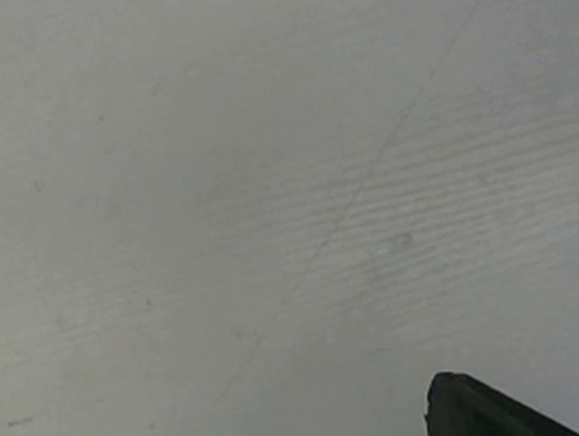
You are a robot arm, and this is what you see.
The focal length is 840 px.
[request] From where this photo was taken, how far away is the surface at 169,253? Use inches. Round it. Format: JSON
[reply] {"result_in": 11}
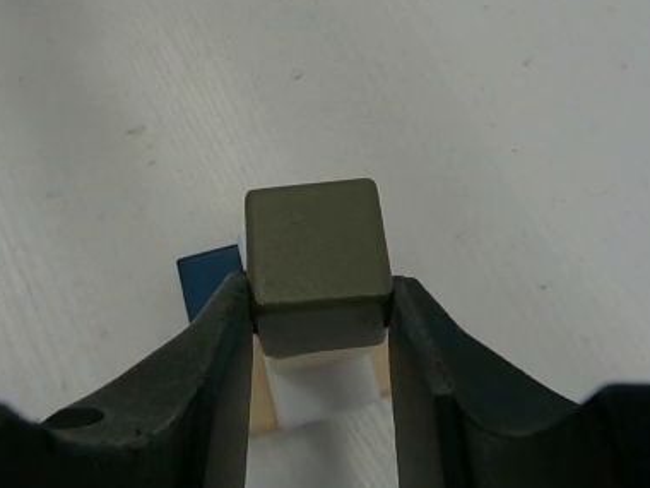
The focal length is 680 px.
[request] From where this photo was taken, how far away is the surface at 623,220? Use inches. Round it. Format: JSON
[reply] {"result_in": 10}
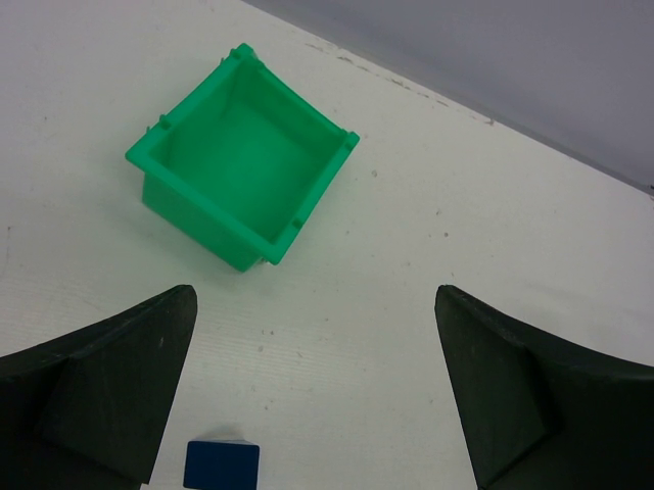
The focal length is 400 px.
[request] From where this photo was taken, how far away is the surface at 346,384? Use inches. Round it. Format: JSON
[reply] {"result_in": 14}
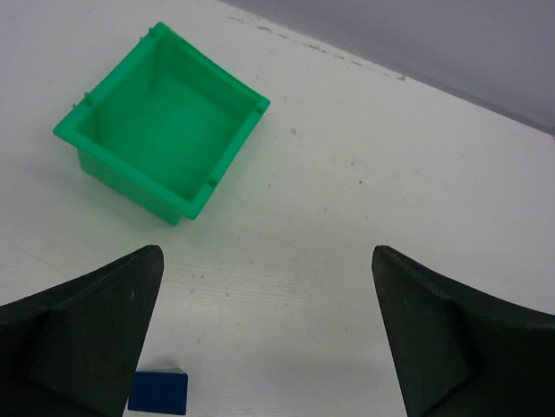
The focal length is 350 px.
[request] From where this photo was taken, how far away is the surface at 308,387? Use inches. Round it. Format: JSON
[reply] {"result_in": 14}
